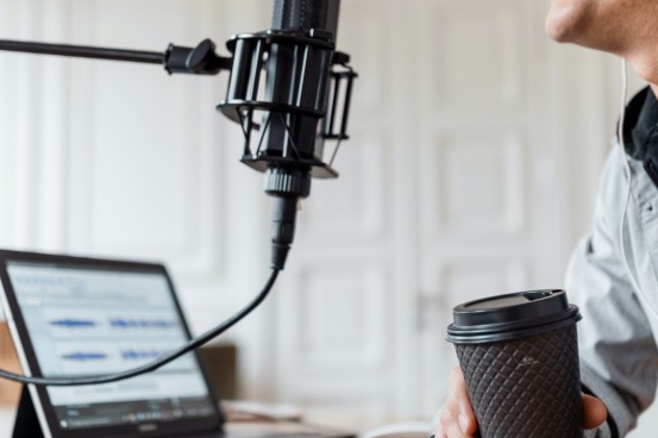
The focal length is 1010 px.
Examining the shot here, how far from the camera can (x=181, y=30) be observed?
3.58 metres

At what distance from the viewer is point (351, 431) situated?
1302 mm

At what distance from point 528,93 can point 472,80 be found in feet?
0.66

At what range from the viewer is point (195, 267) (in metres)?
3.51

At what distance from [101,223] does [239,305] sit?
0.57 m

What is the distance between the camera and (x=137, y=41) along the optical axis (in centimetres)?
357

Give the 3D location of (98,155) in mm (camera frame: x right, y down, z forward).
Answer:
(-826, -228, 3553)

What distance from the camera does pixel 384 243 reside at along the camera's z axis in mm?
3558

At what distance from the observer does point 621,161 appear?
1.26 m

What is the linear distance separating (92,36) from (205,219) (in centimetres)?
79

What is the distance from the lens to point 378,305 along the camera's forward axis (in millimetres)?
3550

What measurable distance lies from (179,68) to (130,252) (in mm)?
2841

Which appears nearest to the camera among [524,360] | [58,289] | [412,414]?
[524,360]

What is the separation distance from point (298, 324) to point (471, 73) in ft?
3.57

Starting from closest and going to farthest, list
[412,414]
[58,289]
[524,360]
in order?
[524,360]
[58,289]
[412,414]

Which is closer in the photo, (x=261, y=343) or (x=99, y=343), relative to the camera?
(x=99, y=343)

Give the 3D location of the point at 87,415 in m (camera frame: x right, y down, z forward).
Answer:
(-0.26, 0.21, 1.07)

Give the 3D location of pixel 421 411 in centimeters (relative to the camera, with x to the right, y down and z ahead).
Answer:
(31, 65, 344)

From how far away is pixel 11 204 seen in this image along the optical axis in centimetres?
352

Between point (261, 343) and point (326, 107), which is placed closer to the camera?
point (326, 107)

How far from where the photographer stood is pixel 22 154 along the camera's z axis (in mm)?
3528

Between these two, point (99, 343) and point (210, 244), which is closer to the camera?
point (99, 343)

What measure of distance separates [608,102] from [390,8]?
2.72 feet
